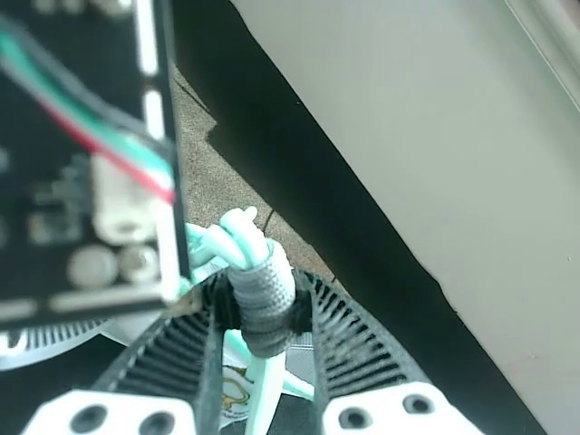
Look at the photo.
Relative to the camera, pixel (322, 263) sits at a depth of 45 centimeters.
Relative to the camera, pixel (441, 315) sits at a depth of 50 centimeters.
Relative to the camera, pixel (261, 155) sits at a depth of 46 centimeters.
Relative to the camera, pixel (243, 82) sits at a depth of 48 centimeters.
